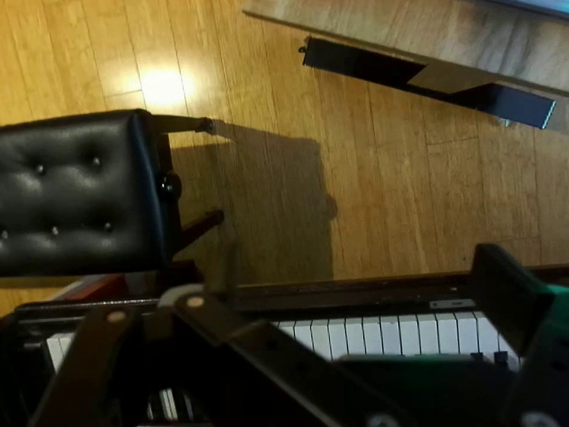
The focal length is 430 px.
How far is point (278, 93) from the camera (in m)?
1.29
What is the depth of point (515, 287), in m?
0.13
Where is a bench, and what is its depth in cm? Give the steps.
Position in the image: (55, 196)
Opposite edges: (45, 120), (50, 275)
Size in the image = sqrt((50 - 45)^2 + (275 - 120)^2) = 155 px
Actual size: about 36.3 cm
Depth = focal length * actual size / size in the image = 430 * 36.3 / 155 = 100.7 cm
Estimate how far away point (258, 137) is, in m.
1.33
